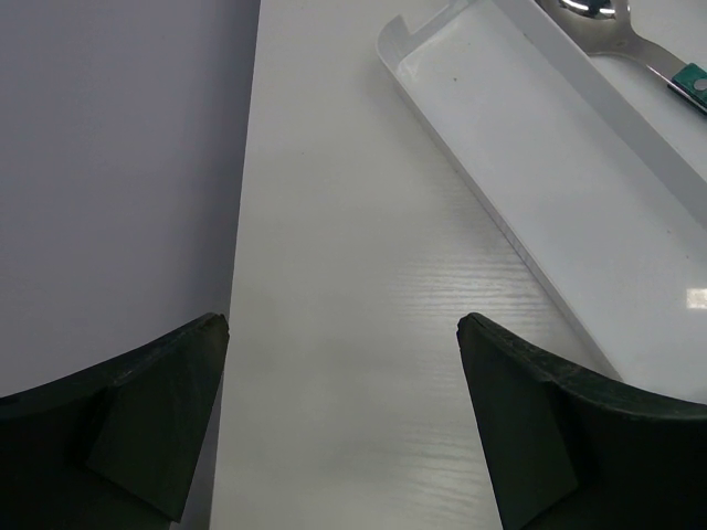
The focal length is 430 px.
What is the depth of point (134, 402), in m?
0.09
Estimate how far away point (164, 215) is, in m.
0.29
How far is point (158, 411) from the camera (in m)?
0.10
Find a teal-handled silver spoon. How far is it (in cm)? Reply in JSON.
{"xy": [598, 24], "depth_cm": 22.7}
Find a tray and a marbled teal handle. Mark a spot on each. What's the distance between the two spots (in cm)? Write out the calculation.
Tray: pixel (588, 214), depth ≈ 22.6 cm
Marbled teal handle: pixel (690, 80), depth ≈ 20.9 cm
Gap in the image plane ≈ 7.6 cm
Depth gap = 22.6 - 20.9 = 1.7 cm
Total distance = sqrt(gap in the image plane^2 + depth gap^2) = sqrt(7.6^2 + 1.7^2) = 7.8 cm
